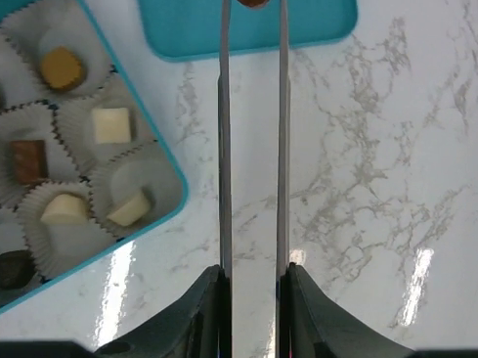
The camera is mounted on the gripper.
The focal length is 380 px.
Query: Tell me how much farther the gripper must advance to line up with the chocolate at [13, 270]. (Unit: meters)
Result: That'd be 0.084 meters.
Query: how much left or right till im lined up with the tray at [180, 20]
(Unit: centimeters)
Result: Close to 6.3 centimeters left.
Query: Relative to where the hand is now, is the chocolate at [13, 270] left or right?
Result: Left for the chocolate at [13, 270].
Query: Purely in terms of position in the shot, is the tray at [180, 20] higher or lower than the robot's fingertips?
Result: The tray at [180, 20] is higher in the shot.
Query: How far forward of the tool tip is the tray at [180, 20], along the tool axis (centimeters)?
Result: Close to 25.5 centimeters.
